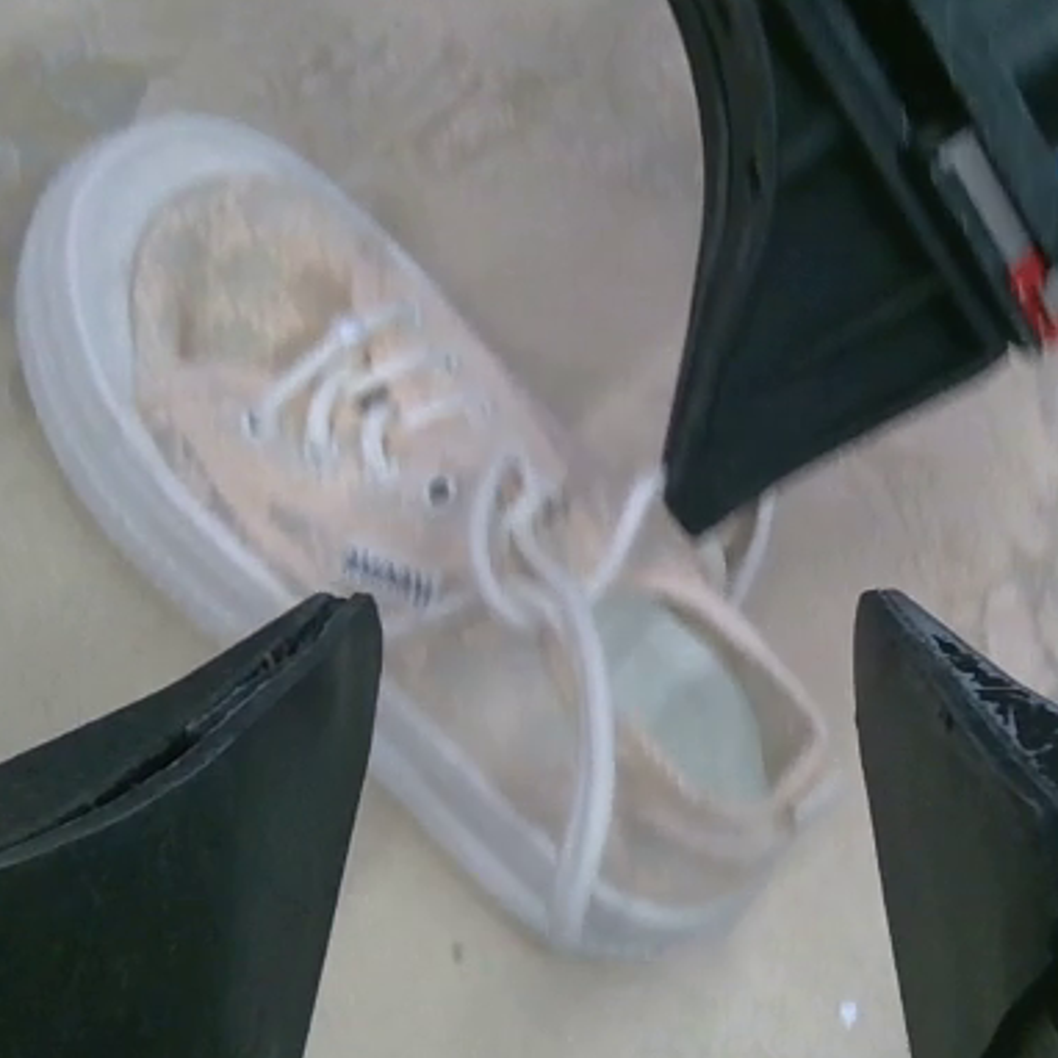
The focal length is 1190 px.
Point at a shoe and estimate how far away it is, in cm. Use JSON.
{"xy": [300, 436], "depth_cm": 27.5}
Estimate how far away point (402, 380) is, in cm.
28.6
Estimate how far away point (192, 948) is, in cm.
8.9
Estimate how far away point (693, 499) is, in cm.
26.4
